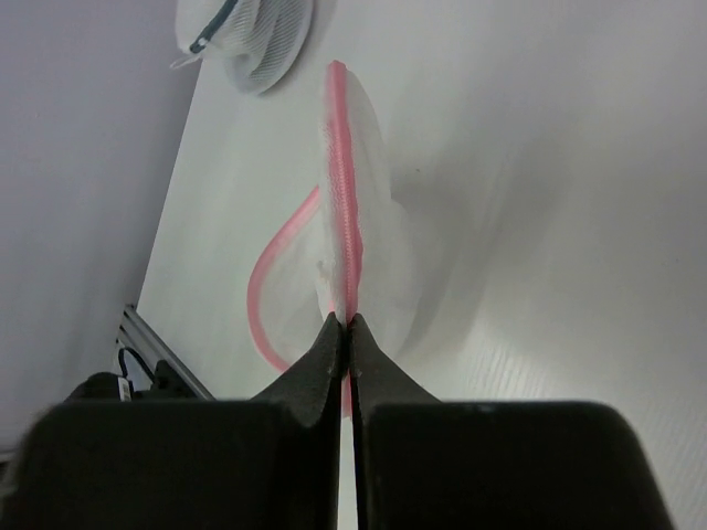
| the surface at (464,373) or the surface at (682,99) farther away | the surface at (464,373) |
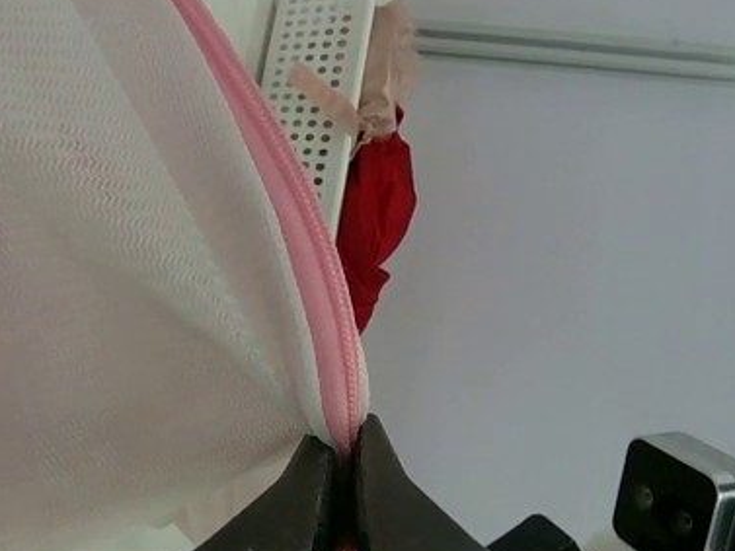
| the surface at (541,119) or the surface at (363,522) farther away | the surface at (541,119) |
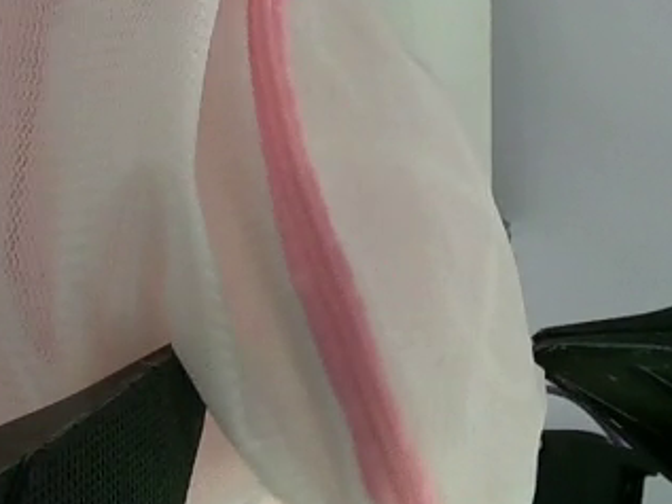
| the surface at (501,352) or the surface at (140,41) farther away | the surface at (501,352) |
